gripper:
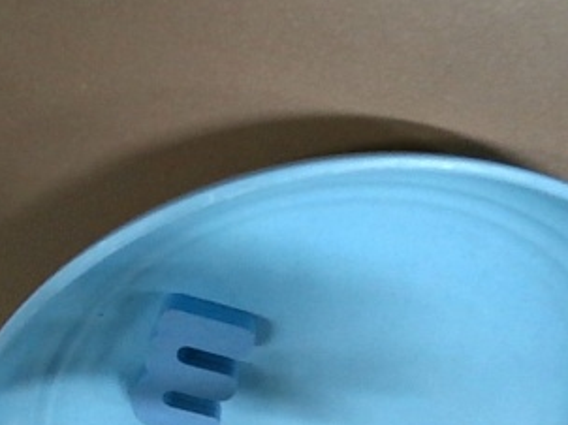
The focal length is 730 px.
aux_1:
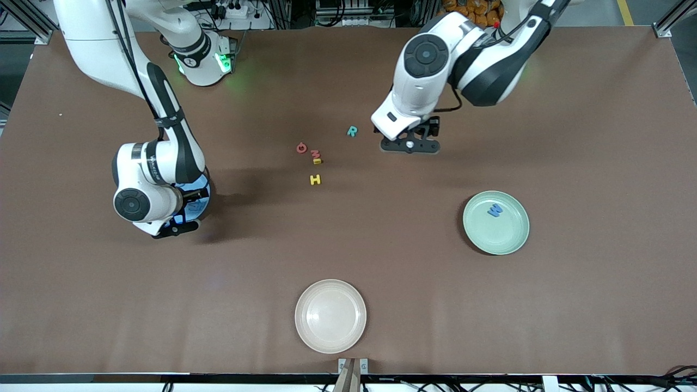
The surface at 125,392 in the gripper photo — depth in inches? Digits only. 7.2
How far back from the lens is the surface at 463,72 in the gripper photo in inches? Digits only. 6.2
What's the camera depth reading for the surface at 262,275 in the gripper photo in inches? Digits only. 6.7
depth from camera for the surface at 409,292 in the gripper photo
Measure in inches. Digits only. 7.0
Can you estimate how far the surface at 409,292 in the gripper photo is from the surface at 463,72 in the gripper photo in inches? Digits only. 2.1
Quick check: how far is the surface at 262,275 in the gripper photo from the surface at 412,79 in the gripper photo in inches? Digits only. 2.2
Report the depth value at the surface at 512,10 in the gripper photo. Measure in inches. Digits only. 6.0
